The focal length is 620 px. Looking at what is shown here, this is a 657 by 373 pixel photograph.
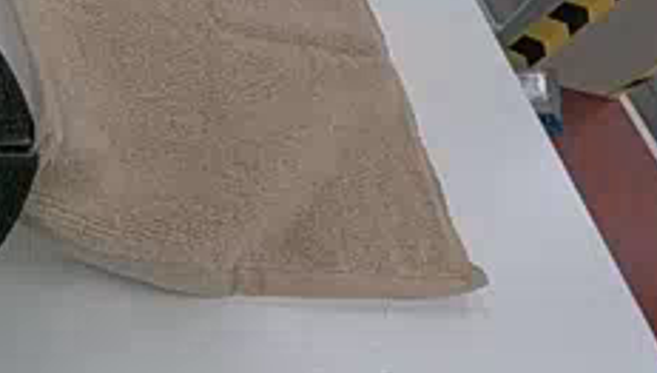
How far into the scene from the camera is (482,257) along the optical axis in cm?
43.1

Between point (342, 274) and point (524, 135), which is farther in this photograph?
point (524, 135)

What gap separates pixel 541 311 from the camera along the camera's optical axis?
438 mm

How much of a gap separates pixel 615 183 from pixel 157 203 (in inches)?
100.11

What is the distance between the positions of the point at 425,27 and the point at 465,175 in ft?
0.523

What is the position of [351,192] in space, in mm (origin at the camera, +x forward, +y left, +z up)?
(379, -12, -3)

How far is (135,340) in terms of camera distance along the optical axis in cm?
26.2

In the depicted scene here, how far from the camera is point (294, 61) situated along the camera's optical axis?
0.414 meters

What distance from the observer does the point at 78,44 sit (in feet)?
1.042

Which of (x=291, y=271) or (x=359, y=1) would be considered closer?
(x=291, y=271)

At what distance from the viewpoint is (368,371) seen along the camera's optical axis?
327 millimetres

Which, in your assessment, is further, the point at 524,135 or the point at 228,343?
the point at 524,135

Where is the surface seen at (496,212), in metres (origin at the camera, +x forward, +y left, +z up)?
(0.468, -0.119, -0.018)

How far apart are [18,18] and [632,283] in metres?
2.276

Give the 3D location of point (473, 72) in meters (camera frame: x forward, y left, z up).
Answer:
(0.563, -0.126, 0.101)

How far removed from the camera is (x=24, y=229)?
0.254m

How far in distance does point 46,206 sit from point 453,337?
24.1cm

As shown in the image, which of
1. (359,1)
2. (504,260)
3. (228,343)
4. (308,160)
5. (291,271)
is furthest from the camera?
(359,1)

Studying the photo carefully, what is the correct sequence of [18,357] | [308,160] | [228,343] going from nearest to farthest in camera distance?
1. [18,357]
2. [228,343]
3. [308,160]

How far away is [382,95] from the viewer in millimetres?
450

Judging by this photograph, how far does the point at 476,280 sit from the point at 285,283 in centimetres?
14.1

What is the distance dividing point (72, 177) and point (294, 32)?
8.33 inches

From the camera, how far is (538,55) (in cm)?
243.6
